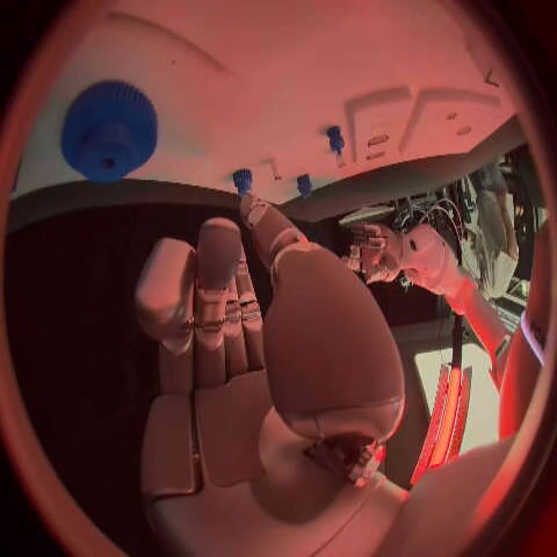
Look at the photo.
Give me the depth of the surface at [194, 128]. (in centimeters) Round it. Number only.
8
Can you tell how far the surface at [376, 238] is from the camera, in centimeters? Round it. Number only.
21
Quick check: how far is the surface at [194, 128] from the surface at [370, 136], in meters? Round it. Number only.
0.16
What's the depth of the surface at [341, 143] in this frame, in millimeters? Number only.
118
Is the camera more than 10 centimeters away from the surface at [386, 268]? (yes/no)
yes
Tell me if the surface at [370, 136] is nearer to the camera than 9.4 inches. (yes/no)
yes
